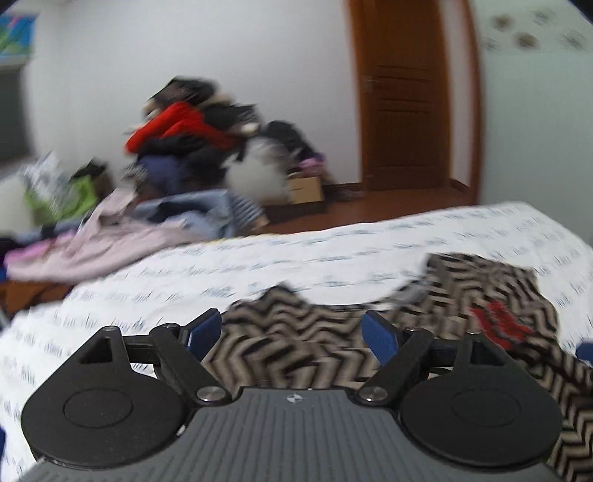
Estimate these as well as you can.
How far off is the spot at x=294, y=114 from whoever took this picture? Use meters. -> 1.99
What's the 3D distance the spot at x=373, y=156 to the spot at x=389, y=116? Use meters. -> 0.37
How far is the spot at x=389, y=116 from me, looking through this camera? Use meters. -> 1.97
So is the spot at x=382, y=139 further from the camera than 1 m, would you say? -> Yes
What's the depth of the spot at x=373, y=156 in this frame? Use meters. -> 2.13
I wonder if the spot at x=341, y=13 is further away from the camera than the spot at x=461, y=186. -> No
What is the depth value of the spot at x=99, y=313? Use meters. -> 0.34
